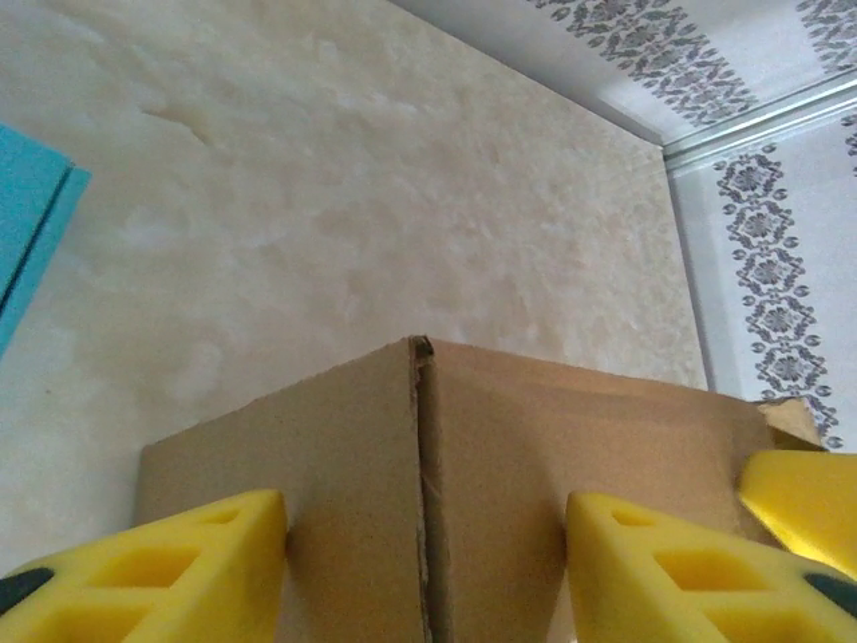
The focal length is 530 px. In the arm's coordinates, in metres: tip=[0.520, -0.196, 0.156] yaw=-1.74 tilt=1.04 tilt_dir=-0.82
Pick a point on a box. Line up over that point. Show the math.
Box: at (509, 442)
Where the gripper would land: (424, 518)
Gap right in the picture ≈ 0.003 m
Gap up in the picture ≈ 0.013 m
Picture right, in the arm's axes = (cos(yaw), sin(yaw)) = (cos(-1.74), sin(-1.74)) = (-0.168, -0.986)
Picture up, in the arm's axes = (-sin(yaw), cos(yaw)) = (0.986, -0.168)
Move = gap right * picture right + gap up * picture up = 0.003 * (-0.168, -0.986) + 0.013 * (0.986, -0.168) = (0.012, -0.005) m
Goal = tip + move = (0.520, -0.196) + (0.012, -0.005) = (0.532, -0.201) m
Distance to move = sqrt(0.012^2 + (-0.005)^2) = 0.013 m
Lined up to begin with (within 0.02 m)? 0.013 < 0.02, so yes
